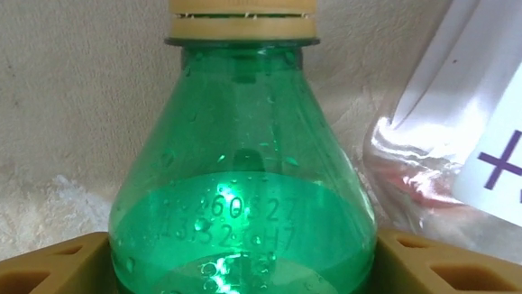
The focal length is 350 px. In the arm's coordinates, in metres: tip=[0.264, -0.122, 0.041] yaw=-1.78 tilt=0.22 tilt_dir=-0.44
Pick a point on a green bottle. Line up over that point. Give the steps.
Green bottle: at (242, 198)
Going straight down, the gripper lands at: (232, 200)
Error right in the image ≈ 0.000 m
Error up in the image ≈ 0.029 m
Image right, in the arm's axes = (cos(yaw), sin(yaw)) = (cos(-1.78), sin(-1.78)) = (-0.208, -0.978)
Image up, in the arm's axes = (-sin(yaw), cos(yaw)) = (0.978, -0.208)
Move = error right × image right + error up × image up = 0.000 × (-0.208, -0.978) + 0.029 × (0.978, -0.208) = (0.028, -0.006) m
Target = tip + move = (0.264, -0.122) + (0.028, -0.006) = (0.292, -0.128) m
Distance to move = √(0.028² + (-0.006)²) = 0.029 m
Lined up before moving (within 0.02 m)? 0.029 ≥ 0.02, so no
